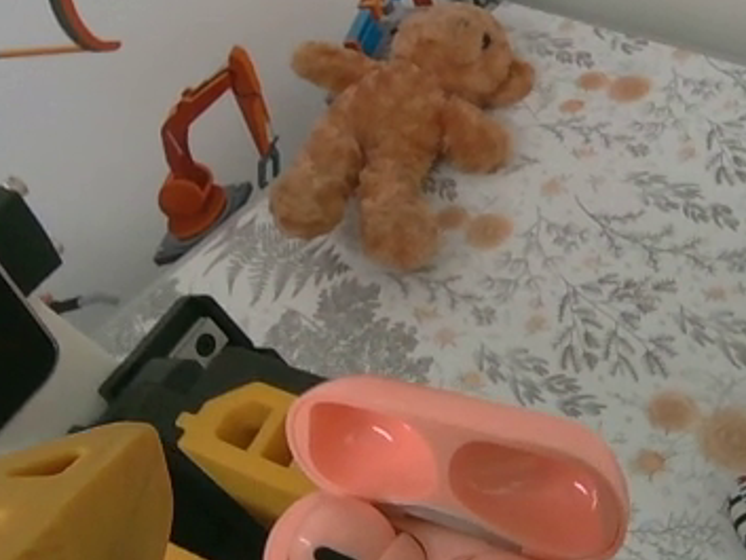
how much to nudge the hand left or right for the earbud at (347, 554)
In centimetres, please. Estimate: 1.9 centimetres to the left.
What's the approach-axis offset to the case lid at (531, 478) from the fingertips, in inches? 1.1 inches.
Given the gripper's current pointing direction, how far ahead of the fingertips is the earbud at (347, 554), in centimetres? About 2.2 centimetres along the axis.
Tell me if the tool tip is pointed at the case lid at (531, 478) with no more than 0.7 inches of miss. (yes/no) no
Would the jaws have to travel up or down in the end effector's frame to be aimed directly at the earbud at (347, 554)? It's down in the gripper's frame.
